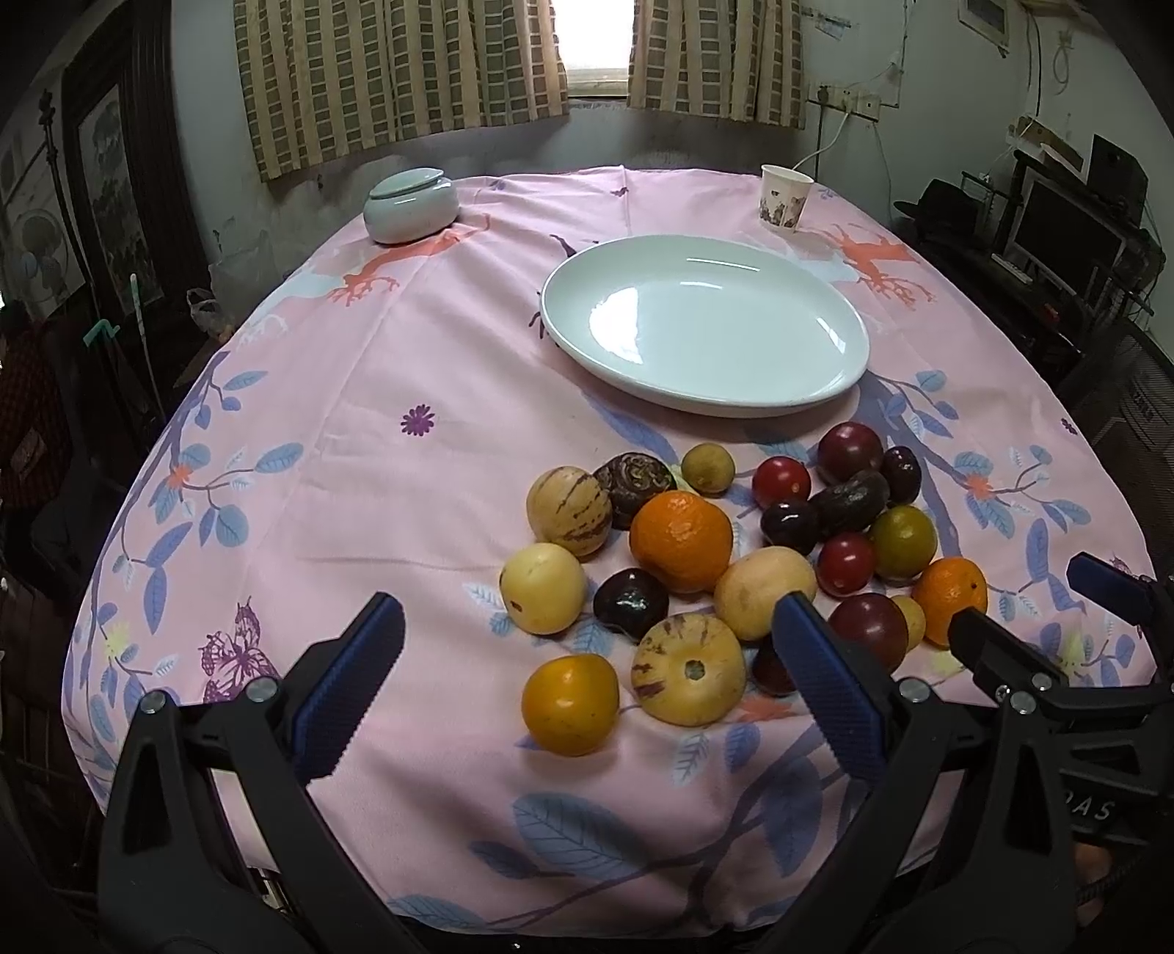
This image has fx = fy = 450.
In this wrist-camera image, is the white jar closer to the camera than the orange at 682,538 or farther from it? Format: JSON Answer: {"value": "farther"}
Benchmarked against the orange at 682,538, is the paper cup farther or closer from the viewer's standpoint? Format: JSON Answer: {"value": "farther"}
For a robot that picked up the orange at 682,538, which way would it carry it to reach the white jar, left or right in the frame? Format: JSON Answer: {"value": "left"}
If someone dragged the large white plate at 703,326 to the orange at 682,538, would that drag bring the object closer to the camera or farther from it? Format: JSON Answer: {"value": "closer"}
To end up at the white jar, should the paper cup be nudged left or right? Format: JSON Answer: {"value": "left"}
Direction check: does moving the white jar to the large white plate at 703,326 mean going left or right in the image? Format: JSON Answer: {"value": "right"}
For the orange at 682,538 to reach the white jar, which vertical direction in the image does it need to move? Format: JSON Answer: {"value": "up"}
